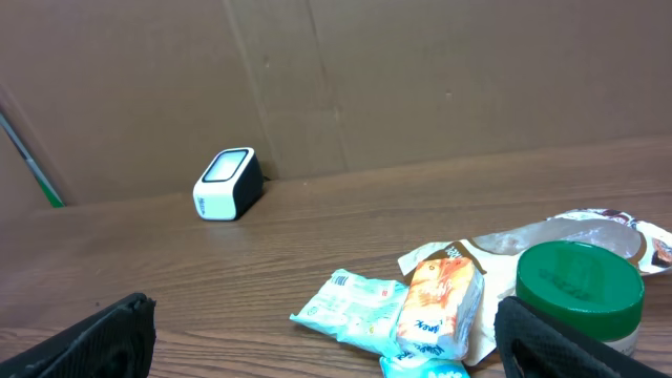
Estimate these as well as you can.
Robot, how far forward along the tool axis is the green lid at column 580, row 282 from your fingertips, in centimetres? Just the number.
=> 9.2
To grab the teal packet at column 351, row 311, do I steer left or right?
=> right
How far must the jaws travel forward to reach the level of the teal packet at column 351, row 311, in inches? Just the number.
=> 6.4
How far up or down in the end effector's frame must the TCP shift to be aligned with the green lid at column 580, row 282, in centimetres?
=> down: 6.7
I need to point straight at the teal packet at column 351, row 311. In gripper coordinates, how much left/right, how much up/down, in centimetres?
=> right: 1.5, down: 15.9
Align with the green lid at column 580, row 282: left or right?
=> right
